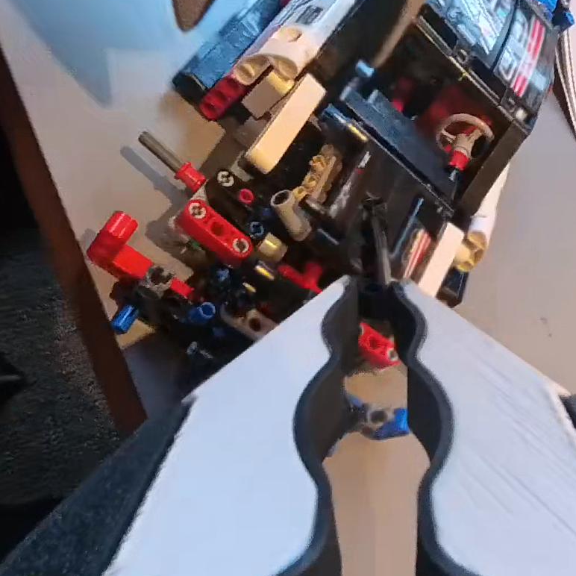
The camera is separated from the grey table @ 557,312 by 12 inches.
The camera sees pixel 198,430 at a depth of 4 inches.
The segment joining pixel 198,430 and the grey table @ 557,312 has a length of 11 inches.
